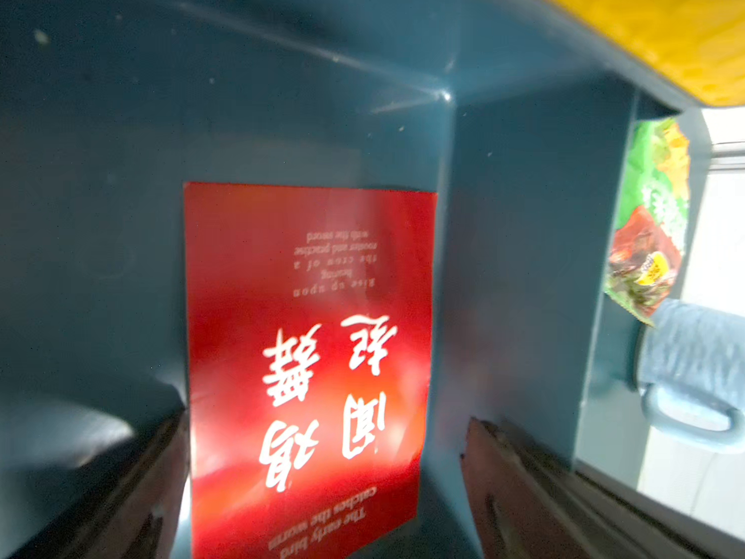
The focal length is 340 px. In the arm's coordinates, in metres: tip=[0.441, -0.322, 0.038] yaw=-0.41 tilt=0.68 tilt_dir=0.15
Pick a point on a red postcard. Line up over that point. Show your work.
Red postcard: pixel (308, 346)
Where the gripper would land: (302, 414)
Gap right in the image ~ 0.002 m
Gap up in the image ~ 0.021 m
Image right, in the arm's axes = (cos(yaw), sin(yaw)) = (cos(-0.41), sin(-0.41)) = (0.917, -0.399)
Image up, in the arm's axes = (-sin(yaw), cos(yaw)) = (0.399, 0.917)
Move = gap right * image right + gap up * image up = 0.002 * (0.917, -0.399) + 0.021 * (0.399, 0.917) = (0.010, 0.018) m
New position = tip + move = (0.441, -0.322) + (0.010, 0.018) = (0.451, -0.304) m
Distance to move = sqrt(0.010**2 + 0.018**2) = 0.021 m
Lined up before moving (within 0.02 m)? 0.021 >= 0.02, so no
